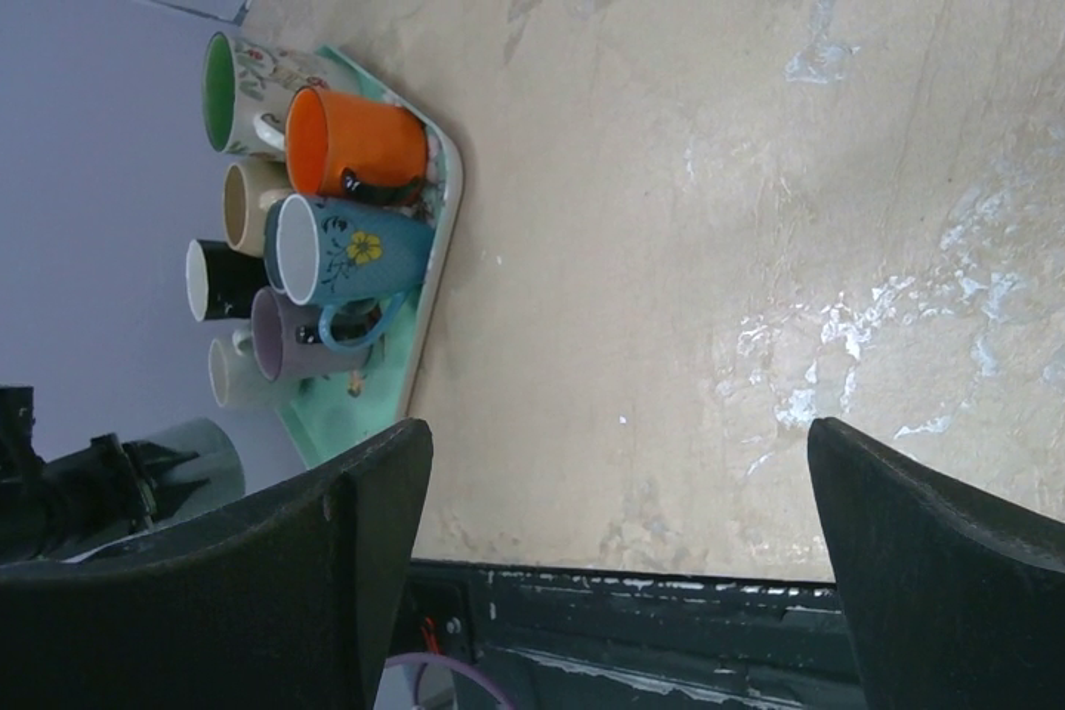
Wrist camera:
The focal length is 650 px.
depth from camera, the orange mug vs the tray @ [333, 420]: closer
Toward the tray @ [333, 420], the orange mug must move in the image in this vertical direction: down.
Considering only the image's vertical axis, the way the yellow flower lies from the tray @ [333, 420] is up.
